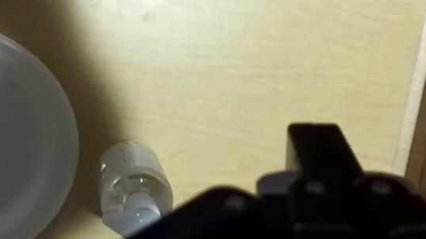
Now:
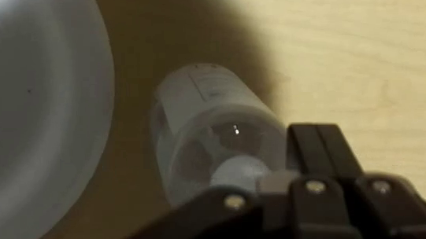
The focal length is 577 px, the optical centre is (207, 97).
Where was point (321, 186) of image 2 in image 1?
on the gripper
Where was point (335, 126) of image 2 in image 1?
on the gripper
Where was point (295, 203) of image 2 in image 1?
on the gripper
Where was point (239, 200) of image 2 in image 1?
on the gripper
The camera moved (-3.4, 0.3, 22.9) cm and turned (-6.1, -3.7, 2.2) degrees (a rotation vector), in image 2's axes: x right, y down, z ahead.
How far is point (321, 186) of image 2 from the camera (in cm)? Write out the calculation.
Same point in image 1: it moves with the camera, so can't triangulate
Depth by eye ≈ 12.8 cm
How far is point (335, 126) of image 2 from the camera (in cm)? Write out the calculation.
Same point in image 1: it moves with the camera, so can't triangulate
Depth by eye ≈ 16.4 cm
